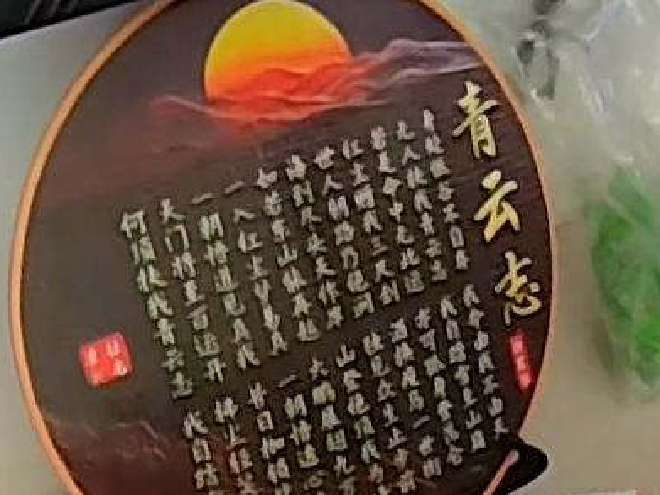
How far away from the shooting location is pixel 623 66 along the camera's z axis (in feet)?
2.610

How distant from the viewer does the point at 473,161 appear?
0.547 metres

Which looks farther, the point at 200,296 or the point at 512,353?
the point at 512,353

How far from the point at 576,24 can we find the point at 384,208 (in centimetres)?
30.8

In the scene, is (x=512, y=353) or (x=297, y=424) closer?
(x=297, y=424)

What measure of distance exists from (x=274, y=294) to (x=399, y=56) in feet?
0.435

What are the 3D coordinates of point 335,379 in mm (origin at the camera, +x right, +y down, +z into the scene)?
(2, 63, 490)

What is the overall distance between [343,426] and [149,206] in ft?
0.473

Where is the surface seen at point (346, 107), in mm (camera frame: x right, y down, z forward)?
(7, -64, 494)

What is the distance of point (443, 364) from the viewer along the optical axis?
0.532m

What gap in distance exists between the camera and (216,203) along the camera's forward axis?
45.3 centimetres

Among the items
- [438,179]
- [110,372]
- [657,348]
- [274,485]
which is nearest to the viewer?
[110,372]

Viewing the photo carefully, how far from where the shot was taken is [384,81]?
1.660 ft

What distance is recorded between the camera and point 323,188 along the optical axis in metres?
0.485

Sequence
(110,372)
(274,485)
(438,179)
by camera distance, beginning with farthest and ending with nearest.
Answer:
(438,179) → (274,485) → (110,372)

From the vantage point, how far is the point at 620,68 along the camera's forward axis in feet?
2.614

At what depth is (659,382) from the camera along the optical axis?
0.707 meters

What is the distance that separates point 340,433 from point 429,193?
0.128 metres

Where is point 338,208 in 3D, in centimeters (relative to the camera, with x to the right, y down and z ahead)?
(0.4, -1.7, 49.0)

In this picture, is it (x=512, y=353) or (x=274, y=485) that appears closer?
(x=274, y=485)

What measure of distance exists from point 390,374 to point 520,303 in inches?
3.92

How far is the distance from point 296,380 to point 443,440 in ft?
0.330

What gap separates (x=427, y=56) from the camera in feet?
1.705
